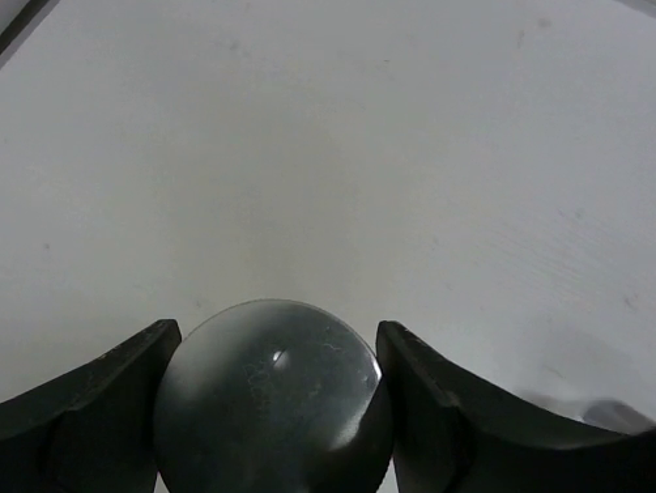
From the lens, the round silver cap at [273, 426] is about 10.2 centimeters away.
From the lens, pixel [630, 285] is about 31.9 centimeters away.
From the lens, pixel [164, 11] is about 35.6 centimeters away.
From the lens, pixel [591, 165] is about 34.4 centimeters away.
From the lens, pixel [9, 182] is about 30.4 centimeters away.
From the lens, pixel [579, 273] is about 31.8 centimeters away.
